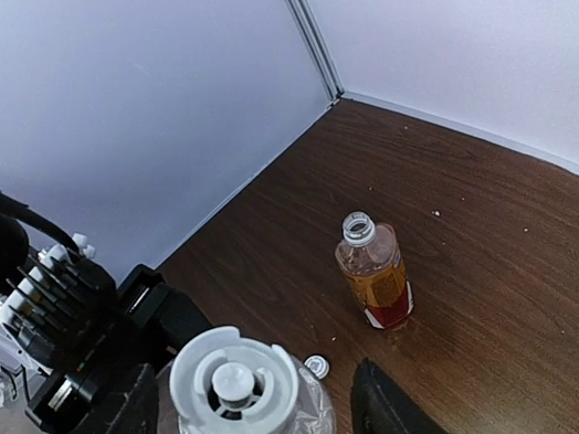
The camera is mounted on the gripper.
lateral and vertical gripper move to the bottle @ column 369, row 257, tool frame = right by 115 mm, then down by 118 mm
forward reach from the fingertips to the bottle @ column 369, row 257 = 228 mm
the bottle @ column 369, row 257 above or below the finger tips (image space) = above
